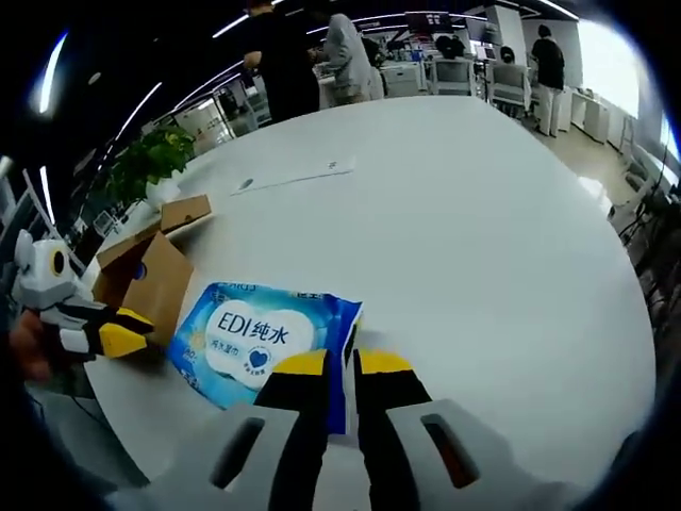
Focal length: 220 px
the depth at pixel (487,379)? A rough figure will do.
about 0.13 metres
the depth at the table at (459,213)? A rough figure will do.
about 0.25 metres
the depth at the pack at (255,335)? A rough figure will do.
about 0.16 metres
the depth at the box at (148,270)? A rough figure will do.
about 0.22 metres
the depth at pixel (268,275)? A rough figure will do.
about 0.26 metres
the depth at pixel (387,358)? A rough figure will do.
about 0.09 metres
